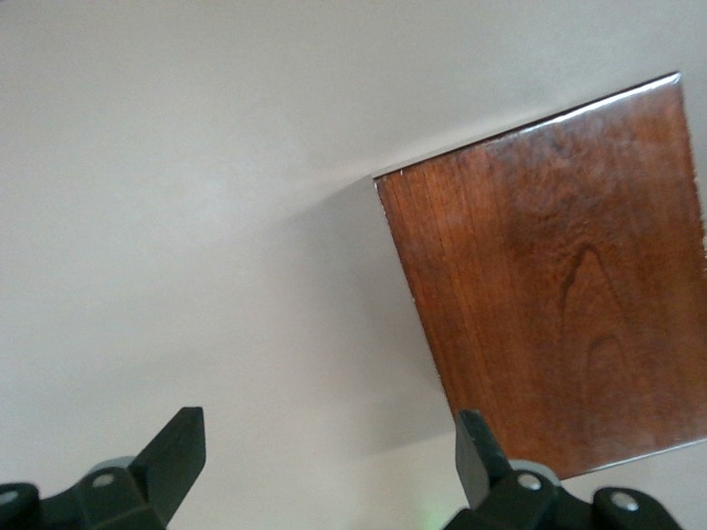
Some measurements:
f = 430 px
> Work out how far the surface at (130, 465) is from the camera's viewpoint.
11.6 centimeters
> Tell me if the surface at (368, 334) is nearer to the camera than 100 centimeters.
Yes
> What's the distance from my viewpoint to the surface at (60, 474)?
69.9 centimeters
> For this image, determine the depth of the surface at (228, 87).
55.4 centimeters
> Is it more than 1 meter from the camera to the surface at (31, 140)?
No
